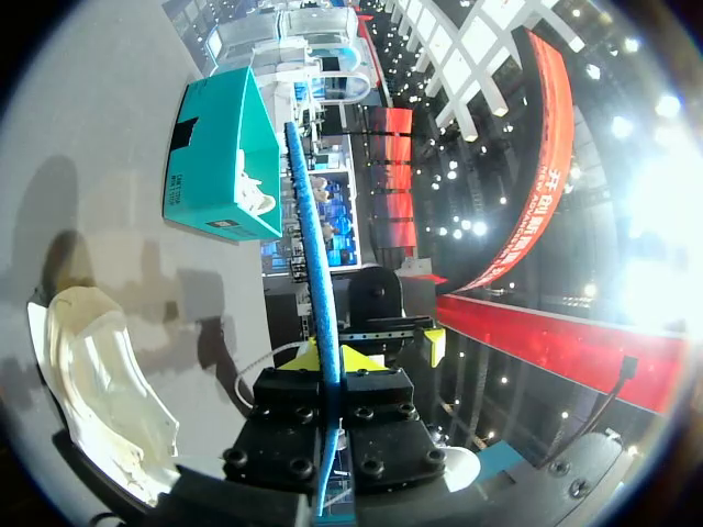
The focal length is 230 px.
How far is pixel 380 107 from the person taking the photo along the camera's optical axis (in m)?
5.960

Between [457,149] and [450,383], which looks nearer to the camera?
[457,149]

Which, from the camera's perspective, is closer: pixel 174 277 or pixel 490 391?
pixel 174 277

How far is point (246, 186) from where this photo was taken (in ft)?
1.475

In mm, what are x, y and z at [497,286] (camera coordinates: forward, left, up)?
(4459, -3483, -526)

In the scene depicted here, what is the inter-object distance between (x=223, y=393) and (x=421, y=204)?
683.9 cm

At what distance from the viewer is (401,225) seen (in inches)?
259.71

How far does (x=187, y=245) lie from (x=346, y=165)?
653.6 centimetres

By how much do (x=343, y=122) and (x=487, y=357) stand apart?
744.5 centimetres

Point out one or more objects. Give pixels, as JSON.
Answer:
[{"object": "sneaker", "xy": [99, 384]}, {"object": "insole", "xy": [313, 253]}]

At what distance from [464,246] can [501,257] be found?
53.06 inches

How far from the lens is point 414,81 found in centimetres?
558.1

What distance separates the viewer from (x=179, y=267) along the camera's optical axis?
1.111 feet

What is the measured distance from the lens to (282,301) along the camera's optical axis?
7.700ft

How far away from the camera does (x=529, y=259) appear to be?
11.813 feet

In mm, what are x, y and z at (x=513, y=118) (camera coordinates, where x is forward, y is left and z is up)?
(3178, -3566, 3052)

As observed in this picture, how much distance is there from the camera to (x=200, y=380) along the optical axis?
13.31 inches

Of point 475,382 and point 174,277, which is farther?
point 475,382
